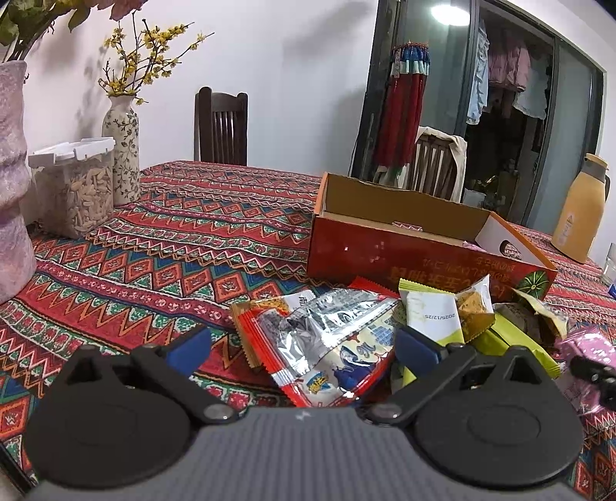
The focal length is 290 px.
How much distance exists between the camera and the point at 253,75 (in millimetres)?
1228

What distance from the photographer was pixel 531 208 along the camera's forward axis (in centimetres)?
201.0

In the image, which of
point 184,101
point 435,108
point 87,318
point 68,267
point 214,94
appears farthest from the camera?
point 435,108

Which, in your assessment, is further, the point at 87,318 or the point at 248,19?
the point at 248,19

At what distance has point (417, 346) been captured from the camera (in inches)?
4.42

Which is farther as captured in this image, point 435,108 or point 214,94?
point 435,108

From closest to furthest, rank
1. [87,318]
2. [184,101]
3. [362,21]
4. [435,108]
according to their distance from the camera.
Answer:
[87,318] → [184,101] → [362,21] → [435,108]

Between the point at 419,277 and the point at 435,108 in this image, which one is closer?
the point at 419,277

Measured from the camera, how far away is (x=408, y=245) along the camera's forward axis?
11.03 inches

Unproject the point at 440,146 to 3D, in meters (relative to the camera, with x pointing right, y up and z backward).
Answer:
(0.861, 0.694, -1.571)

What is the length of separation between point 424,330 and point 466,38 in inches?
98.89

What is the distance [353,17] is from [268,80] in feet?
2.809

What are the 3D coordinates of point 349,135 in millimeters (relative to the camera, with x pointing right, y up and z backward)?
(331, 868, -1921)

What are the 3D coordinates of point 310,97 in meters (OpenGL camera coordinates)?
(0.051, 1.115, -1.800)

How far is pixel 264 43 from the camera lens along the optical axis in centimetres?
122.9

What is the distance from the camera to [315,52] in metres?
1.642

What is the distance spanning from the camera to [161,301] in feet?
0.802

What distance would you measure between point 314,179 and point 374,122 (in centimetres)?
123.3

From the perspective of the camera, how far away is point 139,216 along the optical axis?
1.307 ft

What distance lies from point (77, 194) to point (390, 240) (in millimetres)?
399

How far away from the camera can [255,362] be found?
0.619 ft

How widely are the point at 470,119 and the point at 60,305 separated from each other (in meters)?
2.950

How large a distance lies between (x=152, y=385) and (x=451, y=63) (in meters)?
2.491
